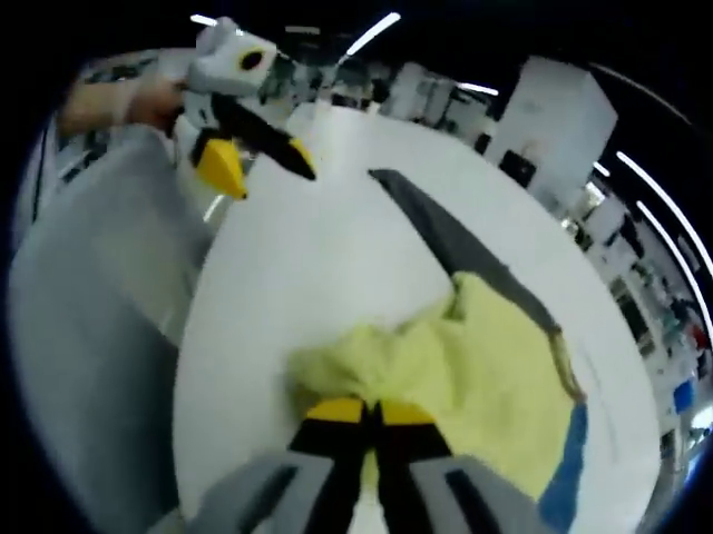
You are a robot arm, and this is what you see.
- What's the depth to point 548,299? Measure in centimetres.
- I'd estimate 34.1 cm.
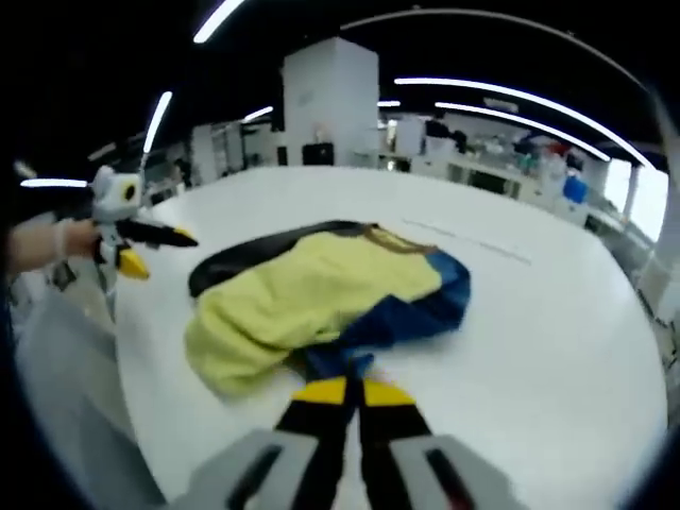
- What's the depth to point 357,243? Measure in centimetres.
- I'd estimate 37.5 cm.
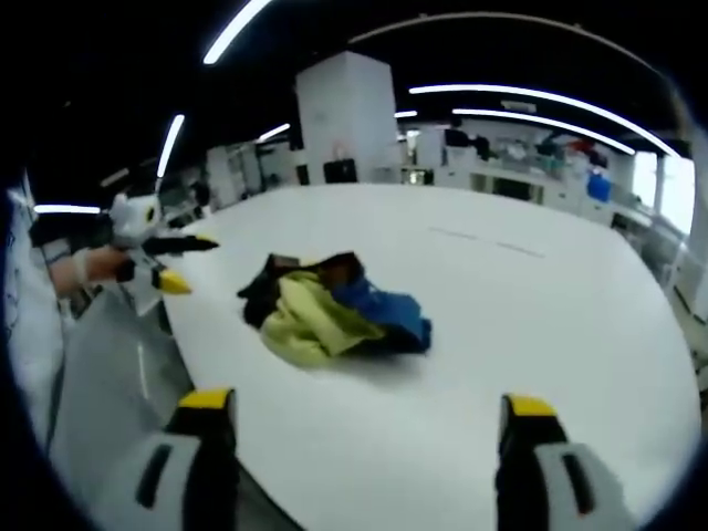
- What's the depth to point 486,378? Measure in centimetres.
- I'd estimate 20.1 cm.
